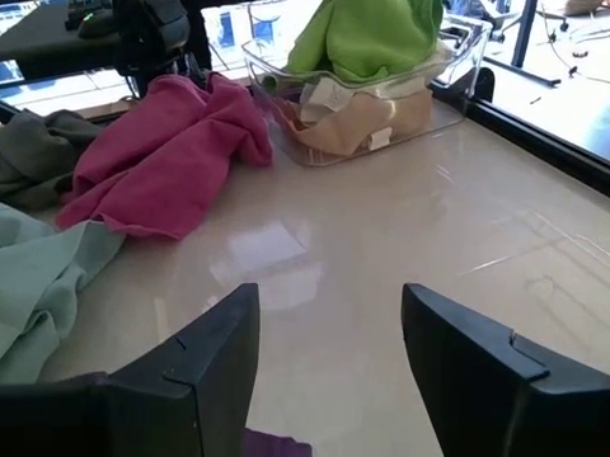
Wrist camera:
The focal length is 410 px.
Quick one: depth of the spot at x=554, y=100 in mm?
2373

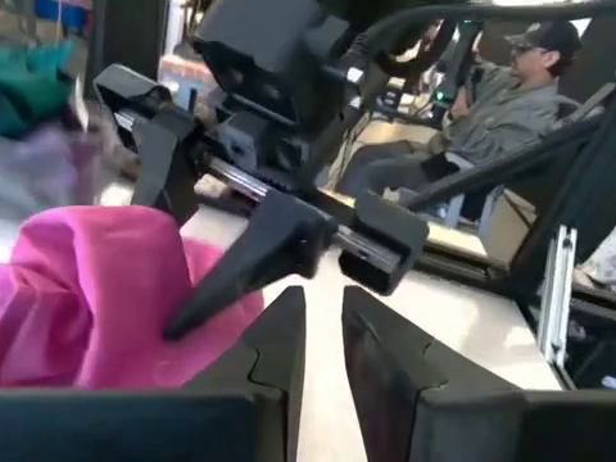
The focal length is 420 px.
Quick one: depth of the spot at x=176, y=140 in mm?
188

